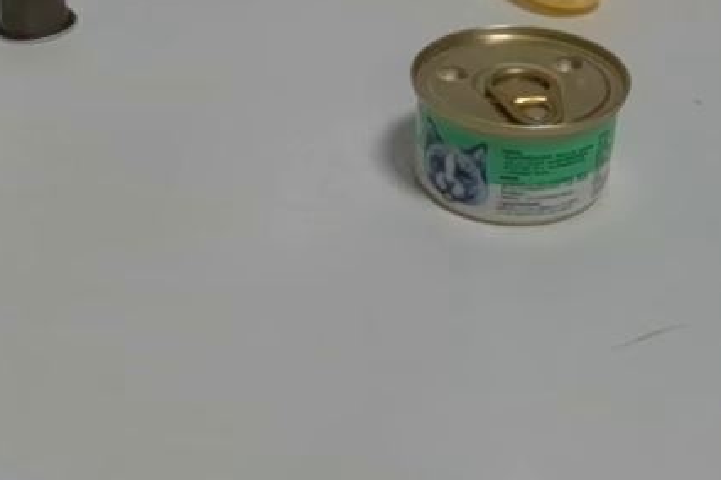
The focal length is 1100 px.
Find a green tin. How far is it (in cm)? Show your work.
Location: (519, 125)
Opposite edges: (414, 125), (617, 125)
Size in the image = 617 - 414 = 203 px
Physical size ~ 6.1 cm
Depth = focal length * physical size / size in the image = 1100 * 6.1 / 203 = 33.1 cm
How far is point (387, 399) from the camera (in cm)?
28.4
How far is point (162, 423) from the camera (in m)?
0.282
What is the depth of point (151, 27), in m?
0.473
